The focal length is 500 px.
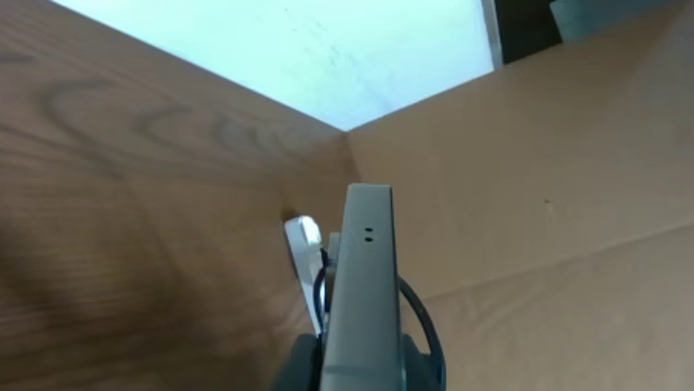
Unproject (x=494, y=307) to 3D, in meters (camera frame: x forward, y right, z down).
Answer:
(0.999, 0.296, 0.223)

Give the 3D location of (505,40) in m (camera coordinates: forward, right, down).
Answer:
(1.002, 0.322, -0.314)

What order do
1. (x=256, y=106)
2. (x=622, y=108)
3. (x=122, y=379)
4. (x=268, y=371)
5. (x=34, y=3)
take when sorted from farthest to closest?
(x=622, y=108) > (x=256, y=106) > (x=268, y=371) > (x=34, y=3) > (x=122, y=379)

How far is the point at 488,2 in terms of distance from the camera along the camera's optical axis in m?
0.70

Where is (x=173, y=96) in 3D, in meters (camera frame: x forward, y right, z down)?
(0.561, -0.195, -0.111)

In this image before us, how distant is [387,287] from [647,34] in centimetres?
103.8

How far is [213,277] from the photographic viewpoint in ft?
1.72

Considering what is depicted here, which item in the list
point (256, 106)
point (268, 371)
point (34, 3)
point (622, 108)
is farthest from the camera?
point (622, 108)

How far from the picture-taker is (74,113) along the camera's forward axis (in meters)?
0.42

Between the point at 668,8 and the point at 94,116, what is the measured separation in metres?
0.98

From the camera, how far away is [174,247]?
482mm

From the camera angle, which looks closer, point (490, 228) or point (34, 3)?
point (34, 3)

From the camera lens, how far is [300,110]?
2.991ft

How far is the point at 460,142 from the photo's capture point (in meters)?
1.03

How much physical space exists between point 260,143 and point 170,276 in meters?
0.31

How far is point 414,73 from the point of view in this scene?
35.23 inches

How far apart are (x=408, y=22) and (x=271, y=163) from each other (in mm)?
281

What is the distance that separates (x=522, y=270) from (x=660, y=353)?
27.7cm

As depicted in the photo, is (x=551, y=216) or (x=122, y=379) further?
(x=551, y=216)

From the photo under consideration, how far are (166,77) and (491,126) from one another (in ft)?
2.19

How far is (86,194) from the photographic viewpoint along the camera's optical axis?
1.322ft

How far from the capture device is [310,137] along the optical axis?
3.052ft

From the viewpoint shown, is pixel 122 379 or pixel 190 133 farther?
pixel 190 133
